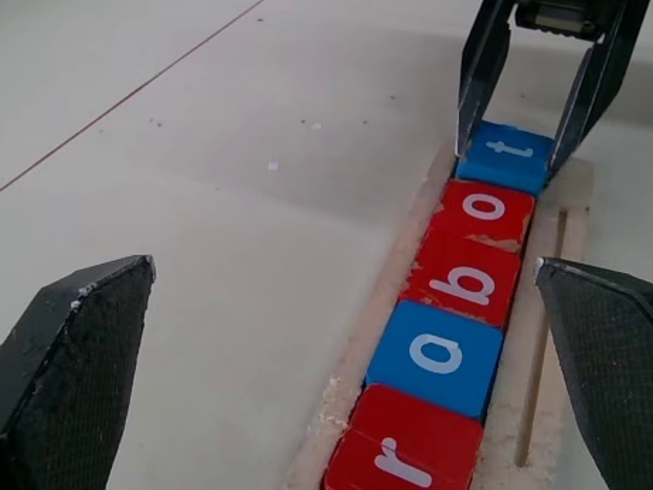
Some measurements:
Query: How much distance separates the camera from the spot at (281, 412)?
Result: Maybe 16.2 centimeters.
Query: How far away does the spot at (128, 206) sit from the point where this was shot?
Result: It's 22.9 centimeters away.
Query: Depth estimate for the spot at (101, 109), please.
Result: 28.3 centimeters or so.
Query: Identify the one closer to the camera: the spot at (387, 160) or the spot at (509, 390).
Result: Closer: the spot at (509, 390)
